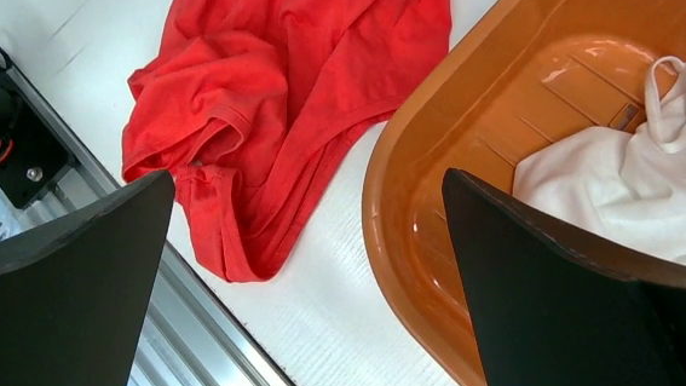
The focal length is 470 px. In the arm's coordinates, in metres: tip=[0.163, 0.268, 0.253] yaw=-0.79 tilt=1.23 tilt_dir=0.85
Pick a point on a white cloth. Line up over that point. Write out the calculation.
White cloth: at (617, 183)
Spot straight below the gripper: (368, 249)
Gap right in the image ≈ 0.165 m
Gap up in the image ≈ 0.033 m
Image right, in the arm's axes = (cos(yaw), sin(yaw)) = (cos(-0.79), sin(-0.79)) = (0.704, -0.710)
Image up, in the arm's axes = (-sin(yaw), cos(yaw)) = (0.710, 0.704)
Move = gap right × image right + gap up × image up = 0.165 × (0.704, -0.710) + 0.033 × (0.710, 0.704) = (0.140, -0.094) m
Goal = tip + move = (0.163, 0.268) + (0.140, -0.094) = (0.303, 0.174) m
Length of the move = √(0.140² + (-0.094)²) = 0.169 m
Lined up before moving (within 0.02 m)? 0.169 ≥ 0.02, so no
